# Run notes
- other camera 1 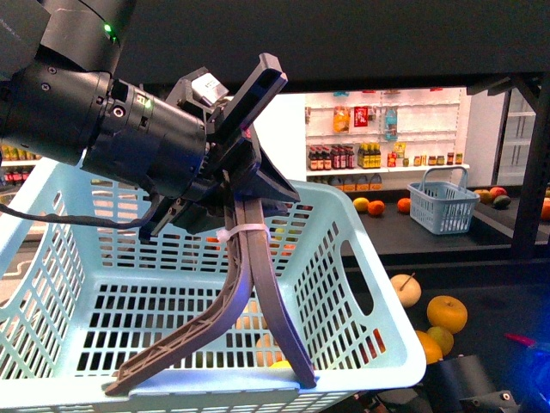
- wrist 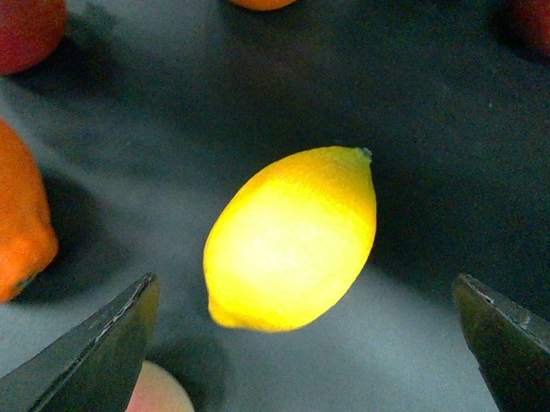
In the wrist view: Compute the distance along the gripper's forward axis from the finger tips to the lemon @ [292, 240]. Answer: ~0.024 m
